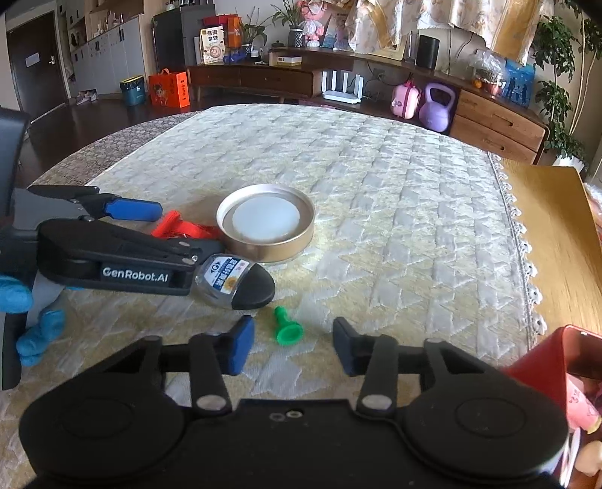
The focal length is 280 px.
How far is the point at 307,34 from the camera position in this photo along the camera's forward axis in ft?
4.610

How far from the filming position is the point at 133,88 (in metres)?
2.044

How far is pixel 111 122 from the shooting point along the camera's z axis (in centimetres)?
188.5

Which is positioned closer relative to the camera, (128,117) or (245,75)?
(245,75)

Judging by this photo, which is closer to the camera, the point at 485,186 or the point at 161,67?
the point at 485,186

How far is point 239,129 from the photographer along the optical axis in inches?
15.04

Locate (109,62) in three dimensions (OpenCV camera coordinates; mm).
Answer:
(-2236, -2335, 2173)

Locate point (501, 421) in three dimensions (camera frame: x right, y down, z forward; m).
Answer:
(0.045, 0.036, 0.041)

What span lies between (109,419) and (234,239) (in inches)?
6.13

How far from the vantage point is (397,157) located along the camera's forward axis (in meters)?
0.334

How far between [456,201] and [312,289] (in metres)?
0.206

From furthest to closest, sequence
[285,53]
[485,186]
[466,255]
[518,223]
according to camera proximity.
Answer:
[285,53] > [485,186] > [518,223] > [466,255]

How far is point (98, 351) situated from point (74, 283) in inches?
3.17

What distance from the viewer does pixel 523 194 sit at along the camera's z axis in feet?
1.008

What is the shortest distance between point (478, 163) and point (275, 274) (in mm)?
374

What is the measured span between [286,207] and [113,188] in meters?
0.229

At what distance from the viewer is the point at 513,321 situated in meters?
0.171

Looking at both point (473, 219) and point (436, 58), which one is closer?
point (473, 219)

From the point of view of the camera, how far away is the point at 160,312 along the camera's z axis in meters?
0.175

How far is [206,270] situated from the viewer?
7.18 inches

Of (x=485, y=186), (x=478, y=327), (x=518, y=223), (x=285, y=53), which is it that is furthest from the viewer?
(x=285, y=53)

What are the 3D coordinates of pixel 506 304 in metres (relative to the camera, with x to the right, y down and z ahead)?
(0.177, 0.040, 0.183)

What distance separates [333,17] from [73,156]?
1.780 meters
